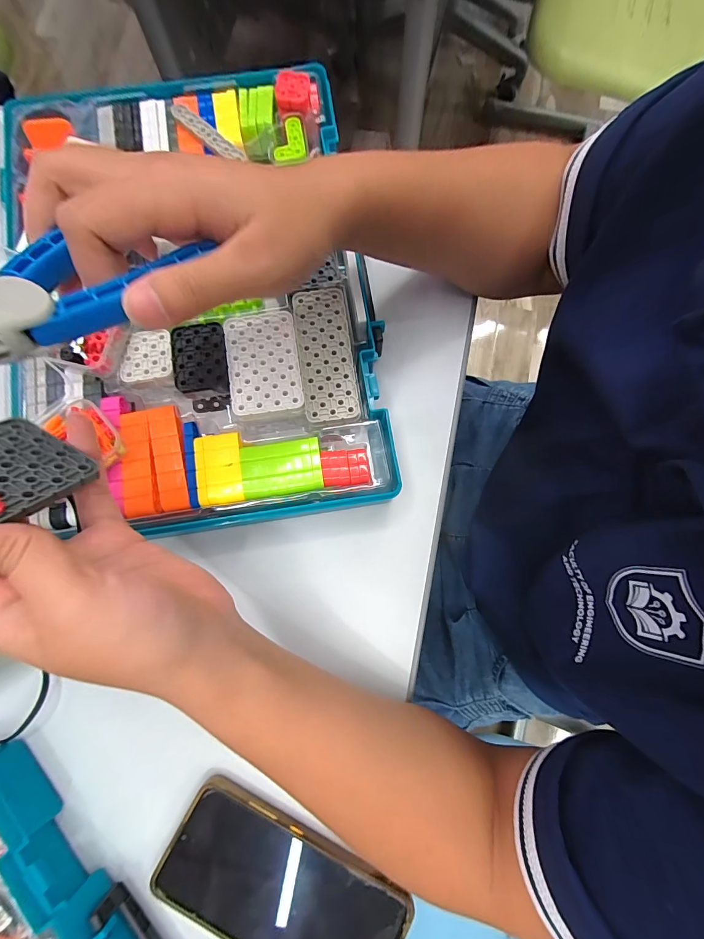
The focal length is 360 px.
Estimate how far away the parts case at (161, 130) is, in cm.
28.1
